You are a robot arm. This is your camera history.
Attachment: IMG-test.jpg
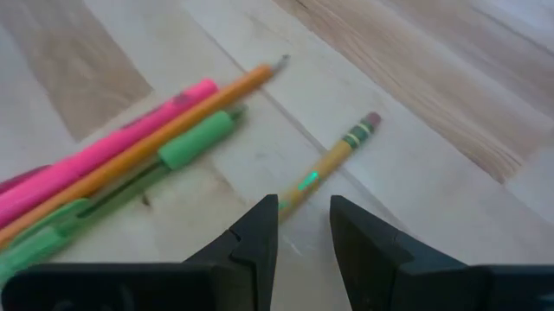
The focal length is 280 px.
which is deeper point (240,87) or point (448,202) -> point (240,87)
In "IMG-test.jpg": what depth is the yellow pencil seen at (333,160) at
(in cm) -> ~12.5 centimetres
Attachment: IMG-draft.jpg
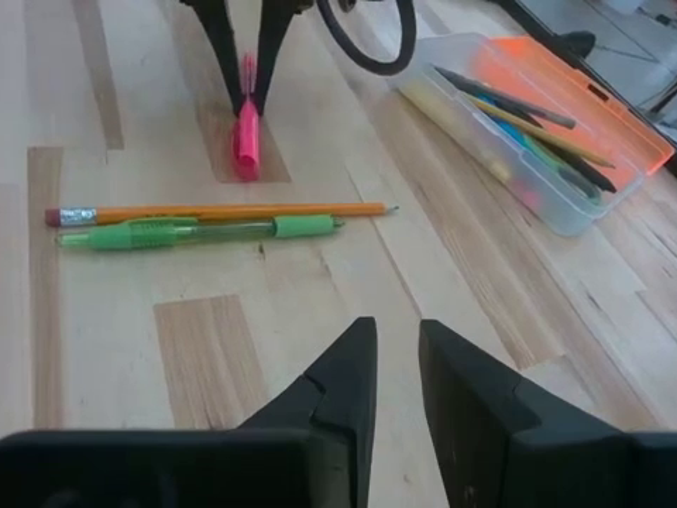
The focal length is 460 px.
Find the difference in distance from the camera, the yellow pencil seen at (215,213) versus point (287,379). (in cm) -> ~3.7 centimetres
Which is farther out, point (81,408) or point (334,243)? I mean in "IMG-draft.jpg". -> point (334,243)
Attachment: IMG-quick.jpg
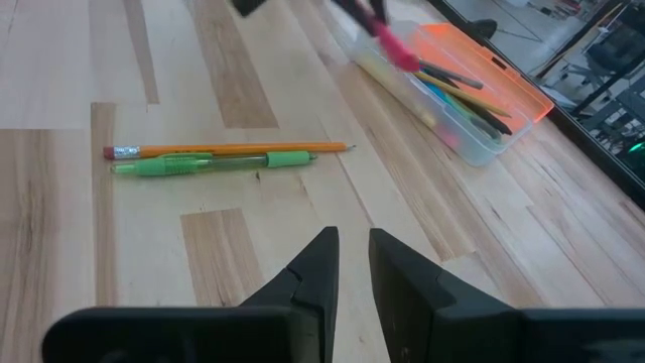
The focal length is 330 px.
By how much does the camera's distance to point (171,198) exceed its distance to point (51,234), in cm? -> ~3.8 centimetres
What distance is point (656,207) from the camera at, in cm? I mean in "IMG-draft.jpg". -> ~45.1 centimetres
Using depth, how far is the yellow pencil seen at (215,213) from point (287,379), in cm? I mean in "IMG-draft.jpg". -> ~9.3 centimetres
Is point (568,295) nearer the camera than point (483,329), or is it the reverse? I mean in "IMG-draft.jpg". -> point (483,329)
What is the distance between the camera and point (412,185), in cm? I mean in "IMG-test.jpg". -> ~12.1 centimetres
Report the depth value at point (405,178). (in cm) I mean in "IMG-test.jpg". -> ~12.2 centimetres
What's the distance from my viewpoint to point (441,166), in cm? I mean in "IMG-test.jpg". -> ~12.3 centimetres
